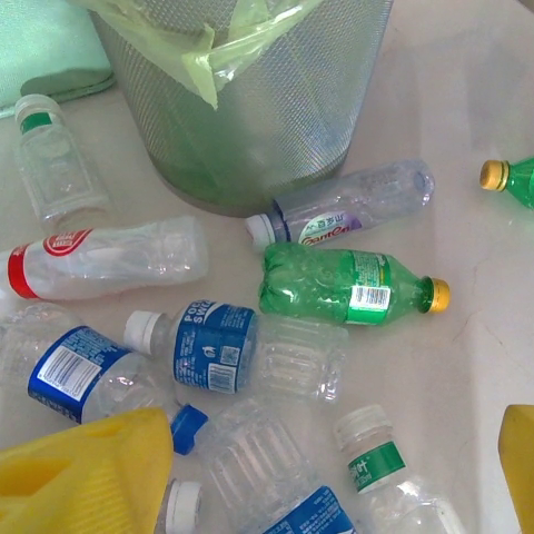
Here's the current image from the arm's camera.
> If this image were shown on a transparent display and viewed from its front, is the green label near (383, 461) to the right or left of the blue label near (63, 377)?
right
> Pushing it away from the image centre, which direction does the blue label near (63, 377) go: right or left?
left
